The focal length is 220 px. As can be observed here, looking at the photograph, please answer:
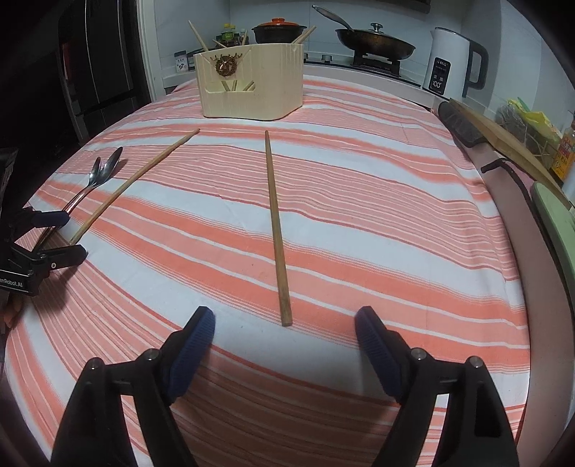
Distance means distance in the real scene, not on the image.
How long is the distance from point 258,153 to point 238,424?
236 mm

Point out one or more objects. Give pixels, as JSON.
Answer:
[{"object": "pan", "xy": [373, 45]}, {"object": "wooden board", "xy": [503, 140]}, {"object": "white kettle", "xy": [452, 64]}]

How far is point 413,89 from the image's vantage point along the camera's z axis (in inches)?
16.63

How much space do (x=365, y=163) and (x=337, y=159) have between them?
30mm

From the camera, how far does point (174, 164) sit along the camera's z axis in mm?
218

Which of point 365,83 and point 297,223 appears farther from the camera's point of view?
point 365,83

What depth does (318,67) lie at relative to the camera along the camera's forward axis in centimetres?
47.9

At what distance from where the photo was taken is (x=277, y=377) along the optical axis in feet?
0.32

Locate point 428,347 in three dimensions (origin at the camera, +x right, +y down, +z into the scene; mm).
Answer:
(84, 57, 98)

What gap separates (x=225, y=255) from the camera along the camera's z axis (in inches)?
5.59

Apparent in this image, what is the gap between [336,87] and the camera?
45.7cm

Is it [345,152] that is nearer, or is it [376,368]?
[376,368]

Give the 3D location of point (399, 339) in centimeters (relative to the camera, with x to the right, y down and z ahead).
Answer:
(4.9, 3.9, 7.9)

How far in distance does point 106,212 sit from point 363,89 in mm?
639

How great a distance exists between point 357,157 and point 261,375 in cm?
22.1

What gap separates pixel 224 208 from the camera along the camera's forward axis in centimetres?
16.9

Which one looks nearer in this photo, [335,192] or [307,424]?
[307,424]

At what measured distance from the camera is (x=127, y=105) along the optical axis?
28.01 inches
